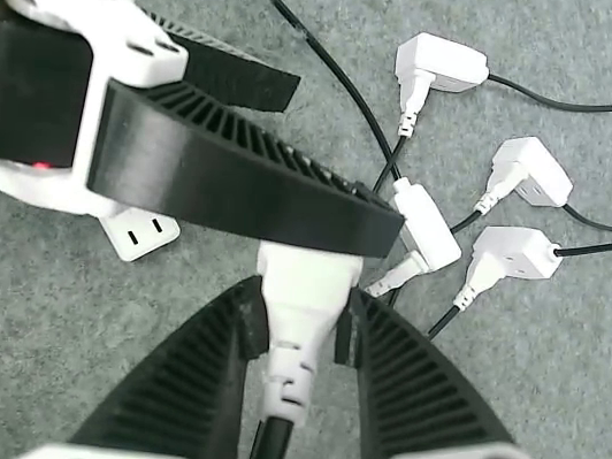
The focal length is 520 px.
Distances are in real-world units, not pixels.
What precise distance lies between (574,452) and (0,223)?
389 mm

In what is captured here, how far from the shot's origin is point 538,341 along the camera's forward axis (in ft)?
1.172

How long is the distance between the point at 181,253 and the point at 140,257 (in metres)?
0.020

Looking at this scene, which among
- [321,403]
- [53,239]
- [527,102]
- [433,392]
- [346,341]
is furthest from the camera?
[527,102]

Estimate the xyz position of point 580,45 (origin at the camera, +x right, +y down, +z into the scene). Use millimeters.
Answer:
(204, -137, 372)

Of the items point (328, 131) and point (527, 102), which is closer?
point (328, 131)

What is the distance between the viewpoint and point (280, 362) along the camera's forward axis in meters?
0.121

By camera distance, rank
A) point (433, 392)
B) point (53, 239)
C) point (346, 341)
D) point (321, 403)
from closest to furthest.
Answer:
point (433, 392)
point (346, 341)
point (53, 239)
point (321, 403)

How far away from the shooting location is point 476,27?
1.120 feet

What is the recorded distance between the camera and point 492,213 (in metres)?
0.346

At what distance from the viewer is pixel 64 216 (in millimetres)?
261

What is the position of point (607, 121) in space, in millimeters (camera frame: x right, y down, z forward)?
(230, -82, 381)

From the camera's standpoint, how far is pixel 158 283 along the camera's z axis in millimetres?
274

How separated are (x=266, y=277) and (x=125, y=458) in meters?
0.054

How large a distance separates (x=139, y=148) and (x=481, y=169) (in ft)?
0.945

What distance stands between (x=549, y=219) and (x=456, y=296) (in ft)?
0.316

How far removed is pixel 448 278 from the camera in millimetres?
333

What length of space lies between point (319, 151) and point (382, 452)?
23.3cm

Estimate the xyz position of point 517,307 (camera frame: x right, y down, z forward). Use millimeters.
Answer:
(145, 54, 351)

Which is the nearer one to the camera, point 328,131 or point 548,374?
point 328,131

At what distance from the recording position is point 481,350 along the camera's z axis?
0.341 m

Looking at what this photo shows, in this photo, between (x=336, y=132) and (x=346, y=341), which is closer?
(x=346, y=341)

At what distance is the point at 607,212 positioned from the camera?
0.381 meters
